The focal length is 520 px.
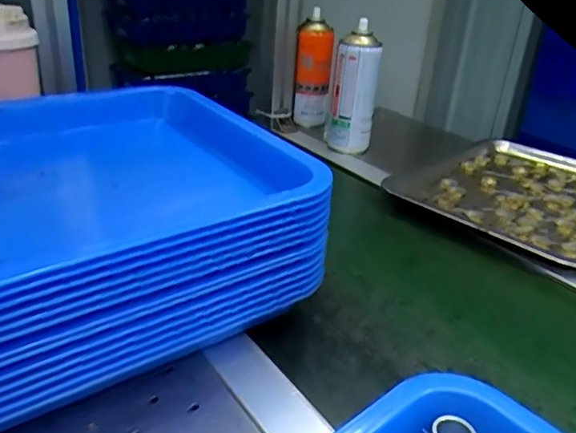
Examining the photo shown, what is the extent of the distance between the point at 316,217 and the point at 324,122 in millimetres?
512

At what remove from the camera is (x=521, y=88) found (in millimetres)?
1798

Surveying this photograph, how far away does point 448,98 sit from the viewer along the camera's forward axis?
1.989 m

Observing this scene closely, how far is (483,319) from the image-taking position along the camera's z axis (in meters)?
0.446

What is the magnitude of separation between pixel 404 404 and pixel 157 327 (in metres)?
0.156

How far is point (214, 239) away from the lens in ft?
1.055

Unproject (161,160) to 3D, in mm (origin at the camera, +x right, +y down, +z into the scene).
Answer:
(-153, -67, 631)

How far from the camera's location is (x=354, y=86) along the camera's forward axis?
27.84 inches

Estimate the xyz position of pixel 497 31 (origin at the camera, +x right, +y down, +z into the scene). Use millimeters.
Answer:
(729, -641, 1821)

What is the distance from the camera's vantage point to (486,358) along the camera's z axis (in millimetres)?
402

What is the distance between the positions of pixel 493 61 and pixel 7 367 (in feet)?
6.215

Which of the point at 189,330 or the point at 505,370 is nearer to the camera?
the point at 189,330

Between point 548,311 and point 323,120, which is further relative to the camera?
point 323,120

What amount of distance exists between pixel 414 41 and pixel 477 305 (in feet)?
4.742

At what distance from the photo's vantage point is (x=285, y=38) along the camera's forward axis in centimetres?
78.1

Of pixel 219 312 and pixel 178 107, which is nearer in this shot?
pixel 219 312

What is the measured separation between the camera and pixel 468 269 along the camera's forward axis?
511 mm

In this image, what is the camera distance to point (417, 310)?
0.458 metres

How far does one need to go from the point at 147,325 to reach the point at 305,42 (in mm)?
595

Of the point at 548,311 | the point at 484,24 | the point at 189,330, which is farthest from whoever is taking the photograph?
the point at 484,24

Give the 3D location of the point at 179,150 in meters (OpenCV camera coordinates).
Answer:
(-0.131, -0.080, 0.631)

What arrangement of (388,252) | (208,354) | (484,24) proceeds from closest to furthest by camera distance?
(208,354)
(388,252)
(484,24)

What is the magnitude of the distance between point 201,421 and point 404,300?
0.219 meters
